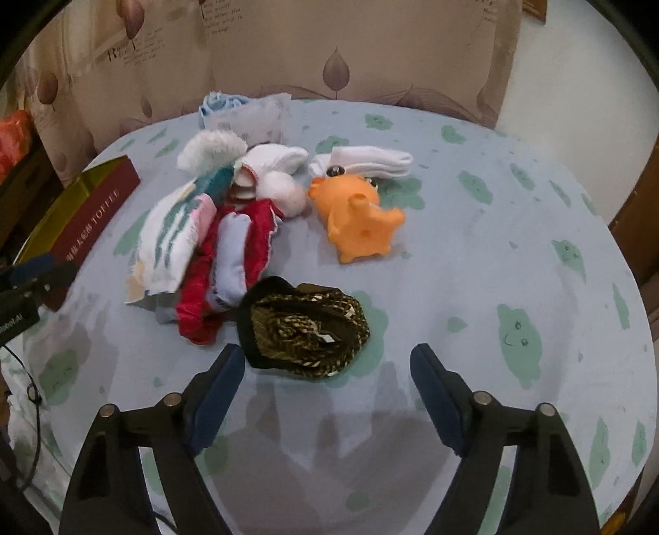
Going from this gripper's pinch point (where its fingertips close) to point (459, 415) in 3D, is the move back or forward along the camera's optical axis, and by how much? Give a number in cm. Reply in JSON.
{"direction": "back", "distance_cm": 6.7}

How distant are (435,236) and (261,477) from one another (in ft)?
0.69

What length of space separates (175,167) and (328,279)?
11.56 inches

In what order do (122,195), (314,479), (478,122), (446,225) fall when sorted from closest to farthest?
(314,479)
(446,225)
(122,195)
(478,122)

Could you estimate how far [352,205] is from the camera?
14.2 centimetres

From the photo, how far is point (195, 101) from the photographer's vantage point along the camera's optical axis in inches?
16.41

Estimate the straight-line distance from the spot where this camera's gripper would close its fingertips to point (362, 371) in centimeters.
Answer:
2.6

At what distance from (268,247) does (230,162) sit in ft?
0.37

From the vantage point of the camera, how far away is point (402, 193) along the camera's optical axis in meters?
0.23

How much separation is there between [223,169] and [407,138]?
25.6cm

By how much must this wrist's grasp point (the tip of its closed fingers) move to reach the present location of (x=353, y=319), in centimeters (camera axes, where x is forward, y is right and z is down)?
(1.4, 1.3, -1.4)

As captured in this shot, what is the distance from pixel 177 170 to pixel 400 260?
0.31 m

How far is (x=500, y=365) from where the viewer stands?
0.435 feet

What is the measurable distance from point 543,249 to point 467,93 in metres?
0.33

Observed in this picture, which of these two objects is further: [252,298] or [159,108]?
[159,108]

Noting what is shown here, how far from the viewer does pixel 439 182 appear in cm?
24.2

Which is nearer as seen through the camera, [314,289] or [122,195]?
[314,289]

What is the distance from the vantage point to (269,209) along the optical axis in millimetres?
168

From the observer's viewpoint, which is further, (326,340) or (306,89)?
(306,89)

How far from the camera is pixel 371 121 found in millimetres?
338

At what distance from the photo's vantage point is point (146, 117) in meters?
0.45

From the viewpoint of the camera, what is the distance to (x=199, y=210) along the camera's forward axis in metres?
0.15

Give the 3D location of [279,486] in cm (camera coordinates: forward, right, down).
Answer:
(10.0, -2.6, 11.1)

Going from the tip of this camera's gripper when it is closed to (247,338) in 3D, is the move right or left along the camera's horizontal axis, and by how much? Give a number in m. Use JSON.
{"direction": "left", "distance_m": 0.042}

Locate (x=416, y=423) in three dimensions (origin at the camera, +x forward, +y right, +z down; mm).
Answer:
(119, 49, 80)

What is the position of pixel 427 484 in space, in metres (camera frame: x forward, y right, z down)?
(0.097, 0.055, 0.112)

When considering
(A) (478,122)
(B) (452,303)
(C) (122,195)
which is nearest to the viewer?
(B) (452,303)
